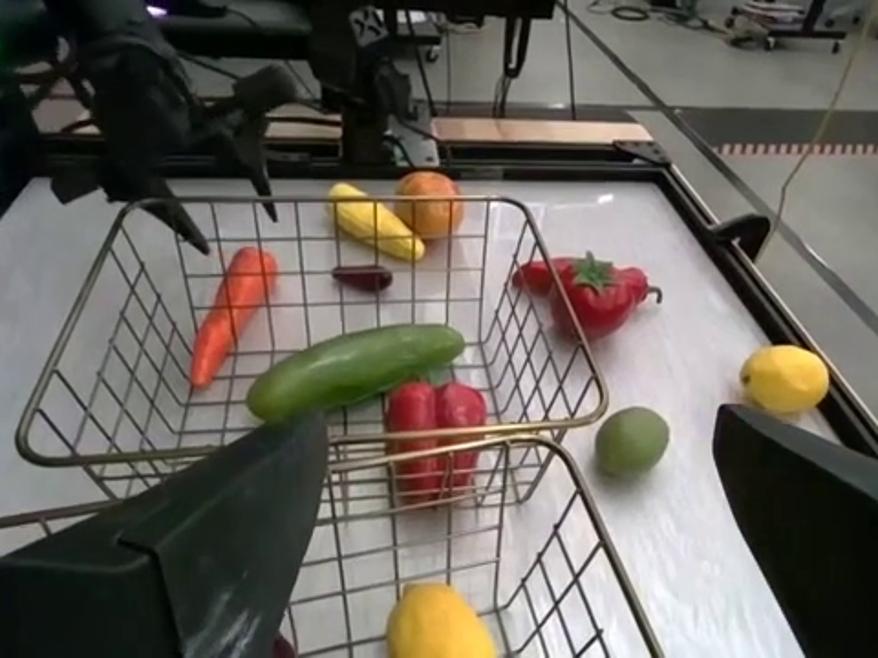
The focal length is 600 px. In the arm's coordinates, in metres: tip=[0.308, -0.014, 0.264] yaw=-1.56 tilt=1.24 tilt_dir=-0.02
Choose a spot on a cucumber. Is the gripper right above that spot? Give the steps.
Cucumber: pixel (363, 362)
Spot straight below the gripper: below the picture
Error right in the picture ≈ -0.067 m
Error up in the picture ≈ 0.237 m
Picture right, in the arm's axes = (cos(yaw), sin(yaw)) = (cos(-1.56), sin(-1.56)) = (0.011, -1.000)
Picture up, in the arm's axes = (-sin(yaw), cos(yaw)) = (1.000, 0.011)
Move = error right × picture right + error up × picture up = -0.067 × (0.011, -1.000) + 0.237 × (1.000, 0.011) = (0.236, 0.070) m
Target = tip + move = (0.308, -0.014) + (0.236, 0.070) = (0.544, 0.056) m
Length of the move = √(0.236² + 0.070²) = 0.246 m
Lined up (within 0.02 m)? 0.246 ≥ 0.02, so no
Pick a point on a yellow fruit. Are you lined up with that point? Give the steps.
Yellow fruit: pixel (436, 629)
Spot straight below the gripper: below the picture
Error right in the picture ≈ -0.008 m
Error up in the picture ≈ 0.054 m
Picture right, in the arm's axes = (cos(yaw), sin(yaw)) = (cos(-1.56), sin(-1.56)) = (0.011, -1.000)
Picture up, in the arm's axes = (-sin(yaw), cos(yaw)) = (1.000, 0.011)
Move = error right × picture right + error up × picture up = -0.008 × (0.011, -1.000) + 0.054 × (1.000, 0.011) = (0.054, 0.009) m
Target = tip + move = (0.308, -0.014) + (0.054, 0.009) = (0.362, -0.005) m
Length of the move = √(0.054² + 0.009²) = 0.055 m
Lined up (within 0.02 m)? 0.055 ≥ 0.02, so no
